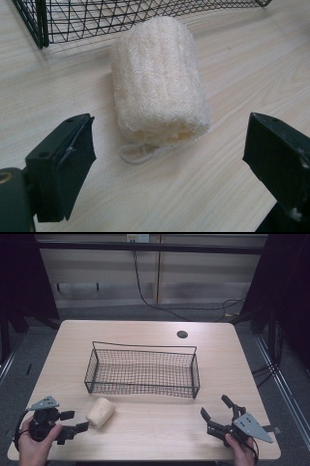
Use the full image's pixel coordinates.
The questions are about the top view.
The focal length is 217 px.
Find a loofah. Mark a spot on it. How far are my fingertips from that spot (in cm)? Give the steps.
Where the fingertips would meet: pixel (167, 126), depth ≈ 11.4 cm
Loofah: pixel (159, 83), depth ≈ 13.0 cm
Ahead = object depth - fingertip depth = 13.0 - 11.4 = 1.6 cm
Right of the fingertips ≈ -0.3 cm
Down from the fingertips ≈ -2.5 cm
Total distance = sqrt(ahead^2 + right^2 + down^2) = sqrt(1.6^2 + (-0.3)^2 + (-2.5)^2) = 3.0 cm
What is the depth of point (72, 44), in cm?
19.4
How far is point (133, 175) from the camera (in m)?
0.157
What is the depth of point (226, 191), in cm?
17.6
